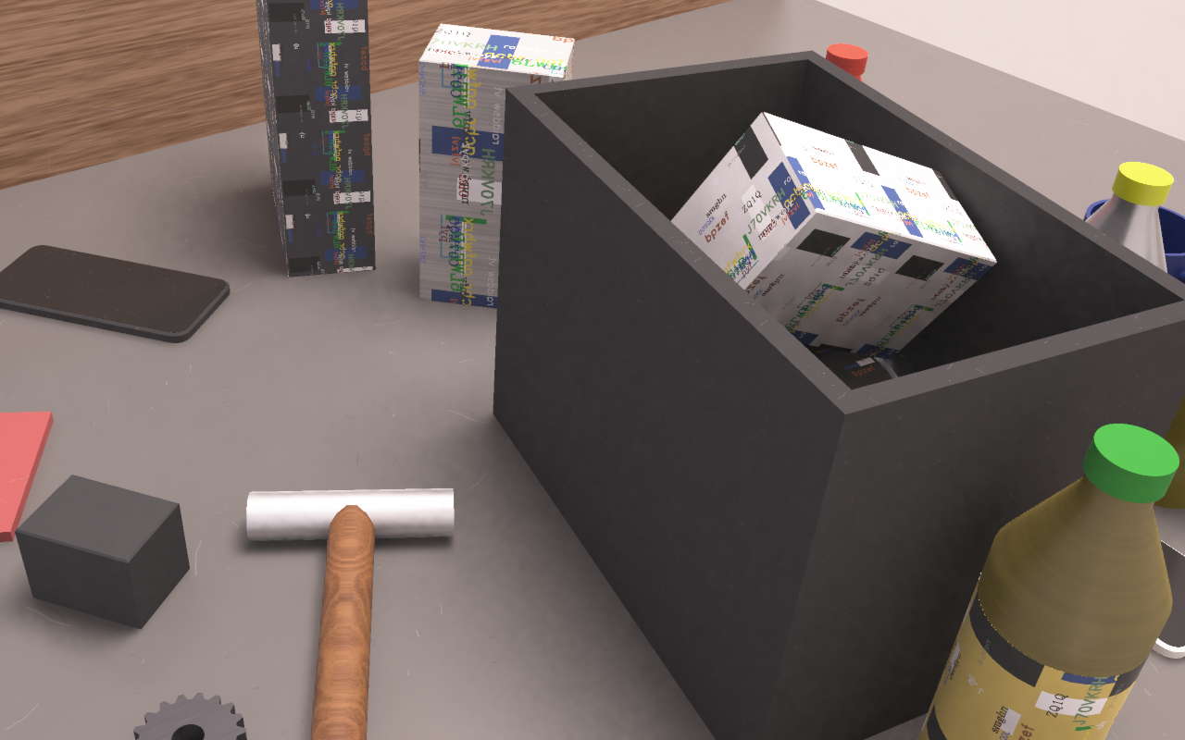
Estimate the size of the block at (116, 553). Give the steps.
Actual size ≈ 8.4 cm
Edge pixels: (20, 525), (186, 574)
Size in pixels = √((186 - 20)² + (574 - 525)²) = 173 px
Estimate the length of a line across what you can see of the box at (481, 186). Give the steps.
Actual size ≈ 19.0 cm
Edge pixels: (468, 304), (499, 31)
Size in pixels = √((499 - 468)² + (304 - 31)²) = 275 px
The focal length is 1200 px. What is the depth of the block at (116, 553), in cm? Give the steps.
Depth = focal length · actual size / size in pixels = 1200 · 8.4 / 173 = 58.3 cm
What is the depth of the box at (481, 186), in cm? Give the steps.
Depth = focal length · actual size / size in pixels = 1200 · 19.0 / 275 = 82.9 cm
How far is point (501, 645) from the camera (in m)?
0.610
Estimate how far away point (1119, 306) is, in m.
0.541
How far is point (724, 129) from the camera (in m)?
0.705
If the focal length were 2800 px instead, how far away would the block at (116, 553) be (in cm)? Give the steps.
Depth = focal length · actual size / size in pixels = 2800 · 8.4 / 173 = 136.0 cm
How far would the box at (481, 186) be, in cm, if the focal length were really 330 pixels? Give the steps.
Depth = focal length · actual size / size in pixels = 330 · 19.0 / 275 = 22.8 cm
